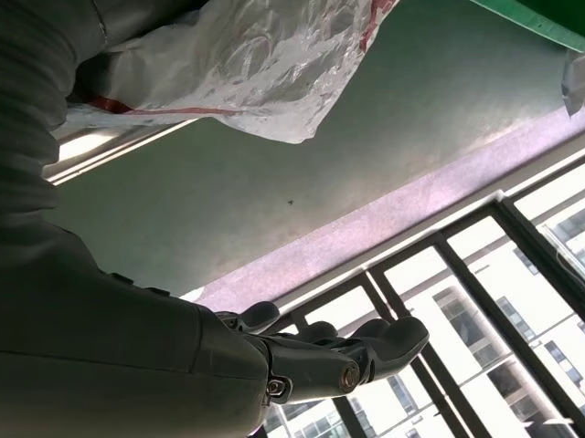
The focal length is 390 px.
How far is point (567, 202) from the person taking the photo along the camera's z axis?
132.07 inches

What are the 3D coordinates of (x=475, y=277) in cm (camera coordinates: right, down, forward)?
(147.8, 47.4, 304.9)

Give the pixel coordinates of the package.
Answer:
(238,65)

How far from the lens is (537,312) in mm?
2866

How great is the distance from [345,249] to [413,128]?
2286 mm

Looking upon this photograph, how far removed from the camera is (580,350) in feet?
8.736

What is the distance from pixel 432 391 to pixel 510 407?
0.532 metres

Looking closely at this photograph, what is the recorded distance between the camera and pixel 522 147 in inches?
113.42

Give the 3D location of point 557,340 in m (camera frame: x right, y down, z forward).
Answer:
(1.953, 0.901, 2.725)

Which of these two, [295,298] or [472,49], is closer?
[472,49]

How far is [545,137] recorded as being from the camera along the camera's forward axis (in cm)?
293.2

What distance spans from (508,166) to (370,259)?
4.455 ft

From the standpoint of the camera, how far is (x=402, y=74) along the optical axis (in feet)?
1.729

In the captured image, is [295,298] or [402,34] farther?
[295,298]

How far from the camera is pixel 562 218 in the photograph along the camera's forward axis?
3.291 meters

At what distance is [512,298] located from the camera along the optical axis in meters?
2.951

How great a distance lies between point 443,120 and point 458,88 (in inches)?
2.57

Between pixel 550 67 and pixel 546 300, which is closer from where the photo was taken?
pixel 550 67
